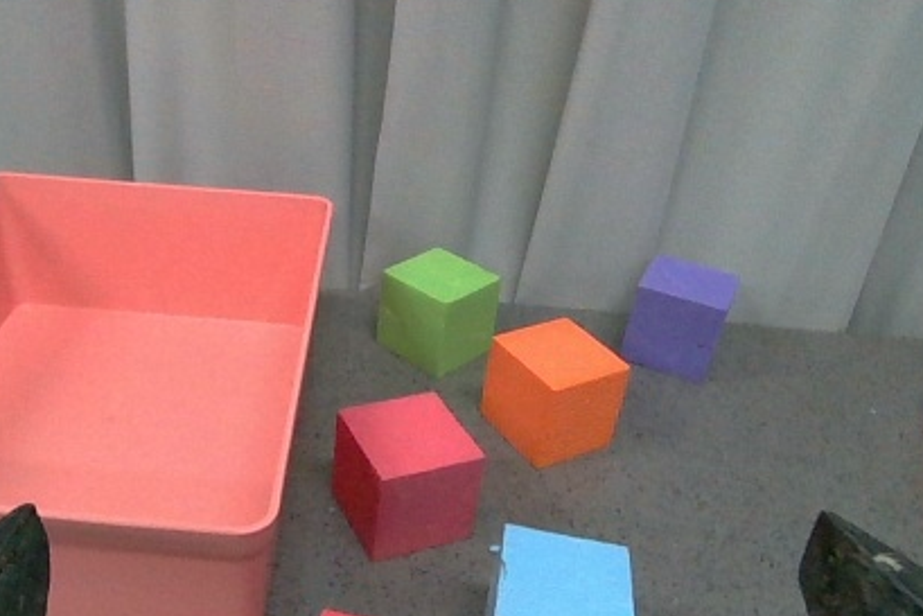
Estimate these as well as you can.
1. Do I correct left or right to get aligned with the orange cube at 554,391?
right
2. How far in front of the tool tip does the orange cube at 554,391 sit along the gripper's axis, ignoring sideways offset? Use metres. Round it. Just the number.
0.37
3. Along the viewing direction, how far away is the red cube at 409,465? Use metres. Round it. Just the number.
0.46
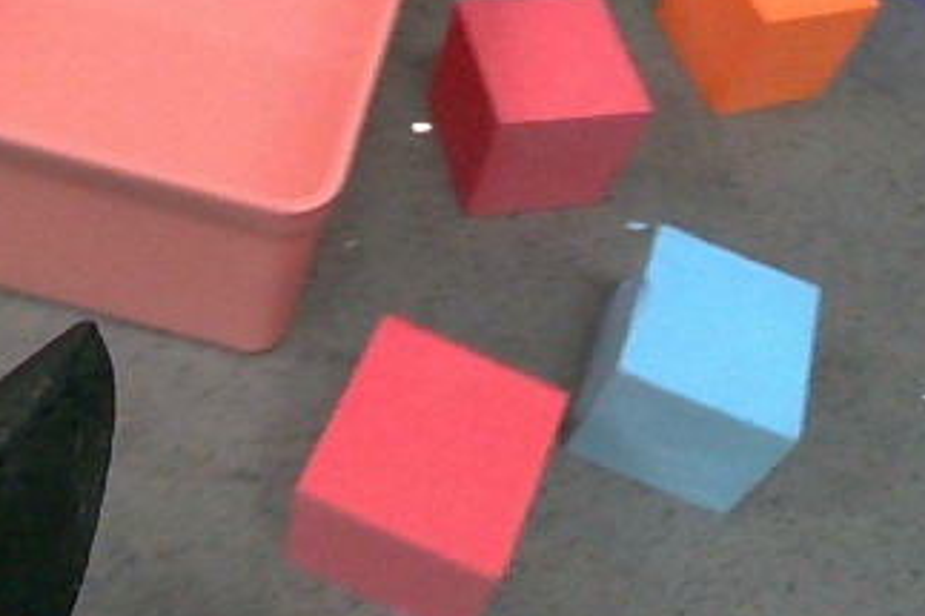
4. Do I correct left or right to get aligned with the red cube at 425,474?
left
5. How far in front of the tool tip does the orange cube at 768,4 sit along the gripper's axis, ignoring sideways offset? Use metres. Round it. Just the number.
0.36
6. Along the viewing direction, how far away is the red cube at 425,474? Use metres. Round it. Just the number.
0.31
